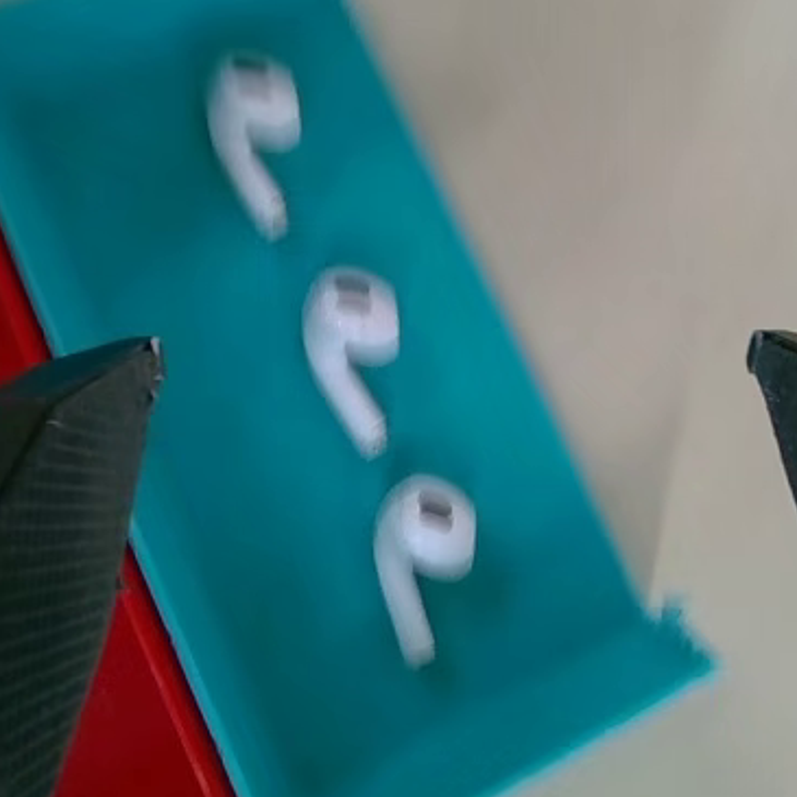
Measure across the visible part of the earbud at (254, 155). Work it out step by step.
Actual size ≈ 4.0 cm
Opposite edges: (254, 55), (254, 221)
Size in pixels = 221 - 55 = 166 px
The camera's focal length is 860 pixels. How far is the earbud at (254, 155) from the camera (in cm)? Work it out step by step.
Depth = focal length * actual size / size in pixels = 860 * 4.0 / 166 = 20.7 cm
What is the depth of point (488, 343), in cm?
19.8
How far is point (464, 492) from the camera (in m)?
0.19
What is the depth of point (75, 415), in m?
0.08
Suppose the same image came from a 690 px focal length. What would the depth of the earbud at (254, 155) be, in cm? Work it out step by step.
Depth = focal length * actual size / size in pixels = 690 * 4.0 / 166 = 16.6 cm
